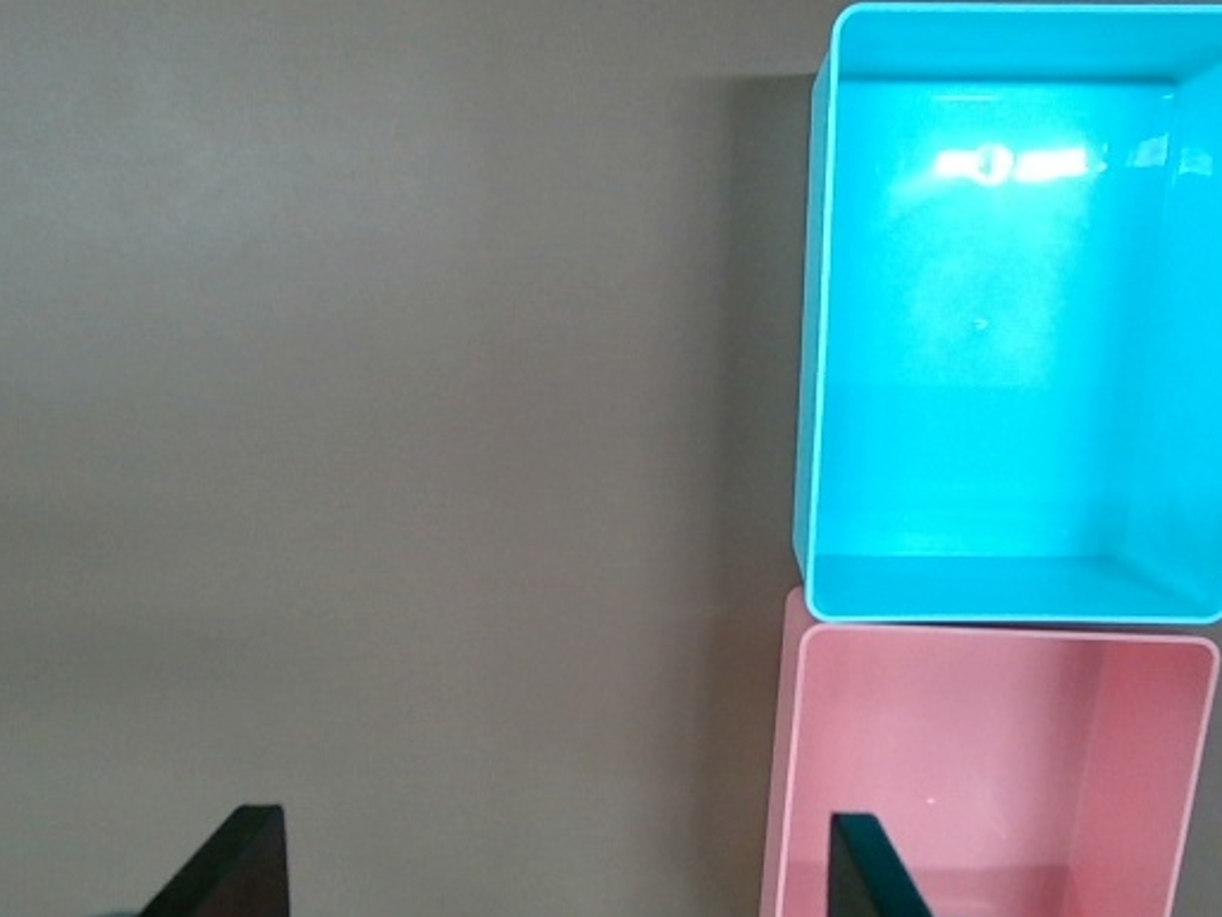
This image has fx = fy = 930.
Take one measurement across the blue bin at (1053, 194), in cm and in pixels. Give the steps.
Real size ≈ 32.4 cm
Edges: (1042, 619), (1068, 6)
Size in pixels = sqrt((1068 - 1042)^2 + (619 - 6)^2) = 614 px
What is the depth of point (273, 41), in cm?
54.9
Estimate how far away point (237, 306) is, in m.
0.583
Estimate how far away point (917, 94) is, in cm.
55.4
